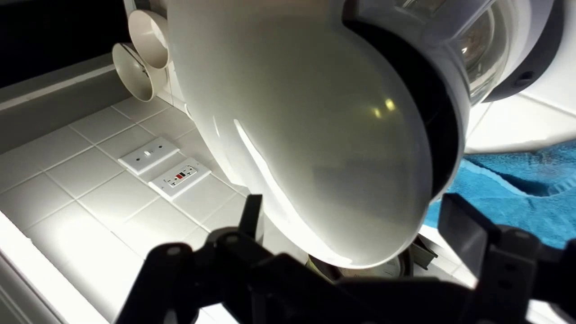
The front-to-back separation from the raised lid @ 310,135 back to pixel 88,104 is 0.671 m.
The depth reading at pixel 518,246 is 0.110 m.
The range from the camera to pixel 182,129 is 0.834 m.
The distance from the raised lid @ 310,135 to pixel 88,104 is 0.866 m.
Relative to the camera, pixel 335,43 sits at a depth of 0.156 m.
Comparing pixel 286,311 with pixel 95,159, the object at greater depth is pixel 95,159.
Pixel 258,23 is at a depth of 0.180 m.
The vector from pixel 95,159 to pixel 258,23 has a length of 0.688 m.
